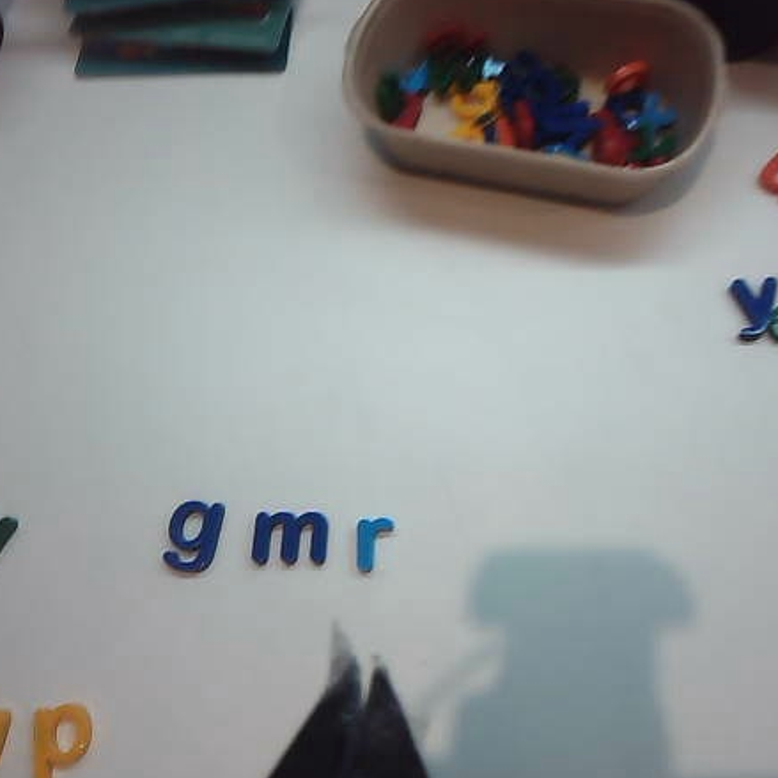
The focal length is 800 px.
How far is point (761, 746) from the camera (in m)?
0.33
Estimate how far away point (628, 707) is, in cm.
33.7
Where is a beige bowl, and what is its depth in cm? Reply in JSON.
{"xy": [587, 27], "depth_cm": 44.1}
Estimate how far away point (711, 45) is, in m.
0.41
